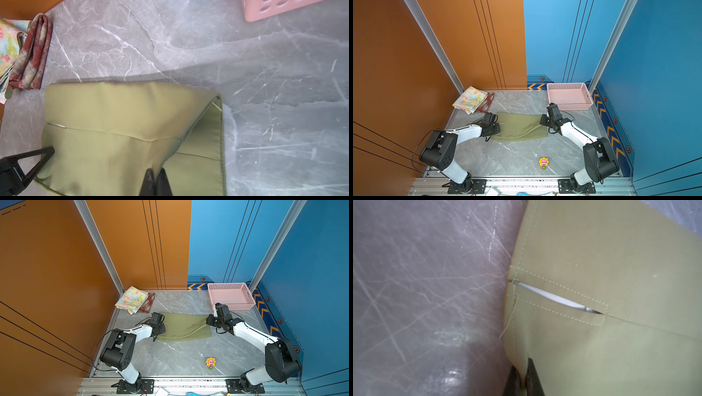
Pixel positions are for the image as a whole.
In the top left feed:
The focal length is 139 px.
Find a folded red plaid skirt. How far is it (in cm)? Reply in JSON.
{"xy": [34, 55], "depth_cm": 39.8}
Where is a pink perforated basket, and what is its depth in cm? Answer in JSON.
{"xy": [283, 3], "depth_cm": 14.6}
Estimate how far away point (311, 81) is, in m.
0.143
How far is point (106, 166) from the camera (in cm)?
24.4
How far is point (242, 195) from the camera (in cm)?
15.5
